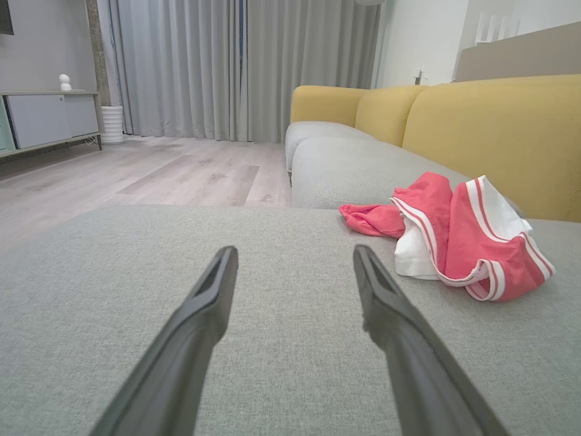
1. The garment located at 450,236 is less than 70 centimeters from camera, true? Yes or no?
yes
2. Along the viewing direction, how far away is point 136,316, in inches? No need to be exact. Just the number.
10
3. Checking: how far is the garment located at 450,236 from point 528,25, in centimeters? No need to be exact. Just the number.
197
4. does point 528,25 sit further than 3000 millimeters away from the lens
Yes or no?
no
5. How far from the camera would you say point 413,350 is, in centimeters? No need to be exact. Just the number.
6
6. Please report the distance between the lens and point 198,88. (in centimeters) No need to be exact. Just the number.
360
